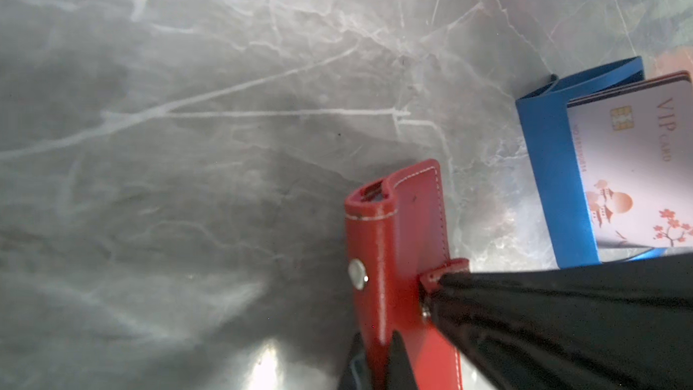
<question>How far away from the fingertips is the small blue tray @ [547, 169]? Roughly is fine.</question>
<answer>14cm</answer>
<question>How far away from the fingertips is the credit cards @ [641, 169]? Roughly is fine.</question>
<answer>16cm</answer>
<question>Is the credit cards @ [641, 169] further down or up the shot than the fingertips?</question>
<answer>up</answer>
